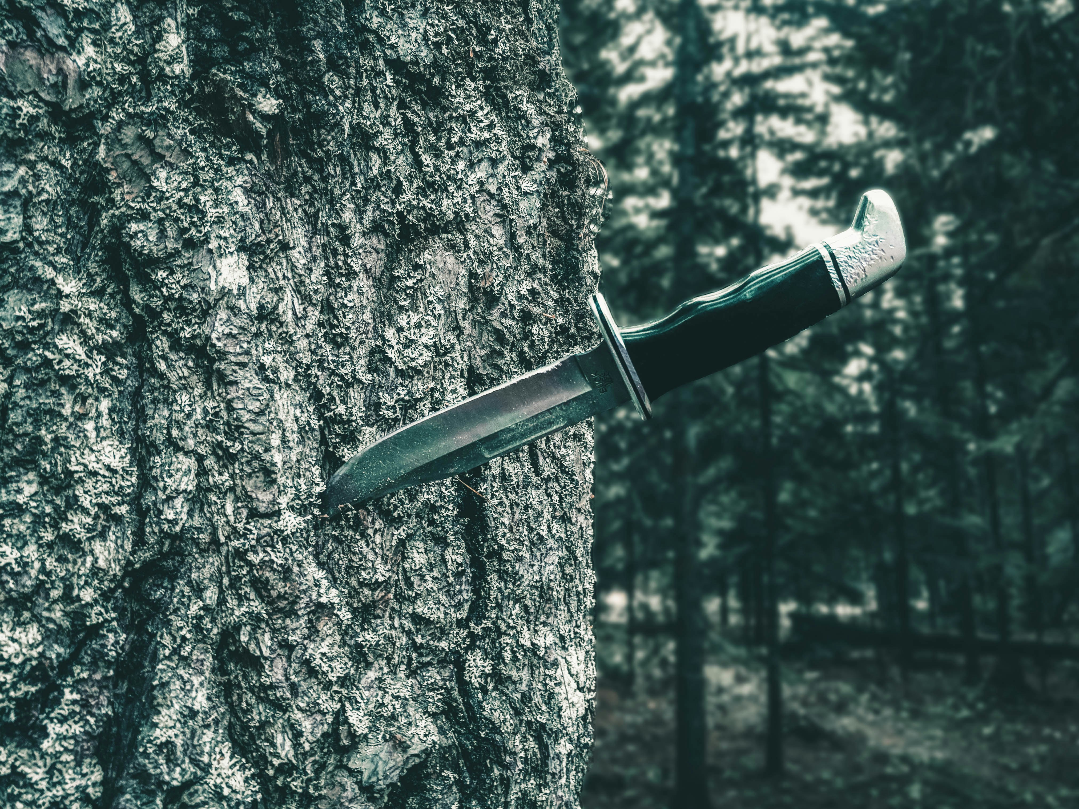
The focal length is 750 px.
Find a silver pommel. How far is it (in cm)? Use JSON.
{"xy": [865, 248], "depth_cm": 29.8}
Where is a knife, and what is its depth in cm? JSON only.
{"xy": [633, 358], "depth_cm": 29.7}
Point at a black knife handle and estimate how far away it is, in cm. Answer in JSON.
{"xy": [766, 303], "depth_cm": 30.1}
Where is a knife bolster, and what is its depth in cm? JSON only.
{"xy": [620, 355], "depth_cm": 28.2}
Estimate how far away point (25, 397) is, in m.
0.256
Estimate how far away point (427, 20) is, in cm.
30.0
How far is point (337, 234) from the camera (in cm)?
28.8
